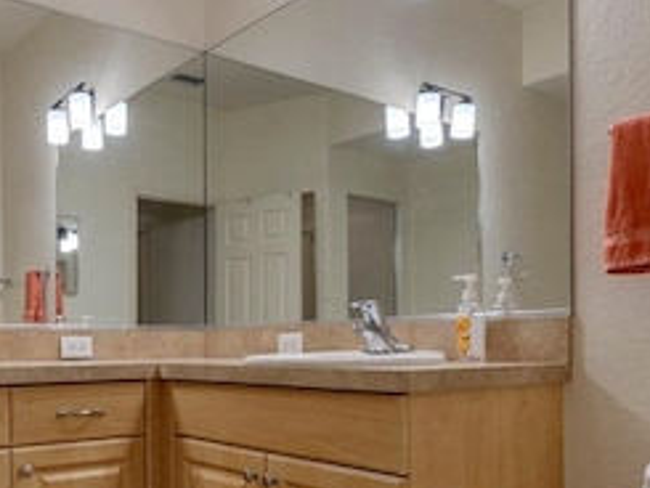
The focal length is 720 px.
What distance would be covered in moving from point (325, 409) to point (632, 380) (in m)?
0.63

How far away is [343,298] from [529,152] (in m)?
0.63

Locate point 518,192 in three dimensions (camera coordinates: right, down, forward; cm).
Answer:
(43, -10, 184)

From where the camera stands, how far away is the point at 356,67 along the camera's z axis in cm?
225

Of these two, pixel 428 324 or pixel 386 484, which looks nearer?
pixel 386 484

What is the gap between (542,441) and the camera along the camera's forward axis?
160 centimetres

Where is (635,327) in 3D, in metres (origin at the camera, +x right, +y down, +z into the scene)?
(0.61, 0.18, 1.60)

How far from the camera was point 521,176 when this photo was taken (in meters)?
1.84

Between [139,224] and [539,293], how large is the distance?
4.41 feet

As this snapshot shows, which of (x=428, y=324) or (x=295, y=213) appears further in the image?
(x=295, y=213)

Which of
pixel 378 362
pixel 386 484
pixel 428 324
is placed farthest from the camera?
pixel 428 324

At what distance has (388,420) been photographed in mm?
1316

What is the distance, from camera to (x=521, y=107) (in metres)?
1.86

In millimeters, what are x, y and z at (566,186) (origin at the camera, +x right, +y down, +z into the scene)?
(503, -107, 1748)

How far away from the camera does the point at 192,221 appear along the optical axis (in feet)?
8.52

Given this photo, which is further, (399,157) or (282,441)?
(399,157)

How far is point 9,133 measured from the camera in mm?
2162

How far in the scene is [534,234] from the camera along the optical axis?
1.79 m

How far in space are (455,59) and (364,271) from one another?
0.59m

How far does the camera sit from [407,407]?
1294 millimetres

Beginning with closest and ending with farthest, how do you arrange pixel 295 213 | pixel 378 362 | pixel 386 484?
pixel 386 484
pixel 378 362
pixel 295 213

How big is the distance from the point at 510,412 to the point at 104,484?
37.8 inches

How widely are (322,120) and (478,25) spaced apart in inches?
21.1
